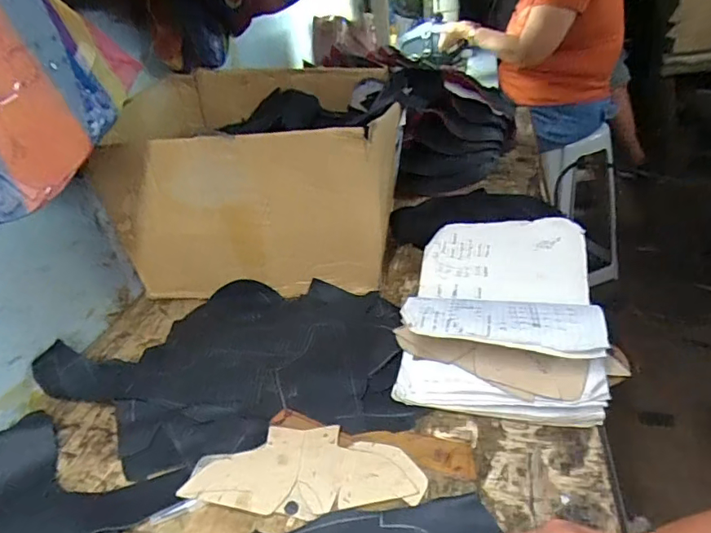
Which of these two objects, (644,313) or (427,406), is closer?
(427,406)

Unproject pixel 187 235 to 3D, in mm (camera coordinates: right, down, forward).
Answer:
(-219, -40, 652)

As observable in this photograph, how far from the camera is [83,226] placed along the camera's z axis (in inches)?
26.45

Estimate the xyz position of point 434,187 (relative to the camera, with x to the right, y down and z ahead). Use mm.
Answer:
(151, -150, 956)

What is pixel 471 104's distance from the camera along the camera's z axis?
0.93 m

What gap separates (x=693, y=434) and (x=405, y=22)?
1841mm

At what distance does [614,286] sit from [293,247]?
1.53 metres

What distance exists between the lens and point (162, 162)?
0.60 m

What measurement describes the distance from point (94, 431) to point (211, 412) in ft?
0.45

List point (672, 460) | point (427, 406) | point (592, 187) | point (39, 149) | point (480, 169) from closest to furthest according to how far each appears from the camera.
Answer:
point (39, 149)
point (427, 406)
point (480, 169)
point (672, 460)
point (592, 187)

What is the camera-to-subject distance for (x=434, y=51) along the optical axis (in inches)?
63.21

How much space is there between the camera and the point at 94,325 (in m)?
0.70

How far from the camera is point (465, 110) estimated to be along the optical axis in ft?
3.05

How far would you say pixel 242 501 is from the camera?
1.456 ft

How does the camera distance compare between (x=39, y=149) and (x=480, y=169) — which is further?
(x=480, y=169)

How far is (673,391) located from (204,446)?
1.52 meters

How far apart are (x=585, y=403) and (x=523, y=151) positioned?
67.8 centimetres

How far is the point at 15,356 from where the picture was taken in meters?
0.58

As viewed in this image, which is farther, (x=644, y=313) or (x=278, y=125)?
(x=644, y=313)

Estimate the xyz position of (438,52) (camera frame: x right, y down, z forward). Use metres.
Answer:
(0.266, -0.687, 1.610)

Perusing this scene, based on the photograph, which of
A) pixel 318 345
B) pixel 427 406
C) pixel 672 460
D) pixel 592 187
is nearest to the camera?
pixel 427 406

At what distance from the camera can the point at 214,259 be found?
674mm

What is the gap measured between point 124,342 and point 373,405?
1.183 feet
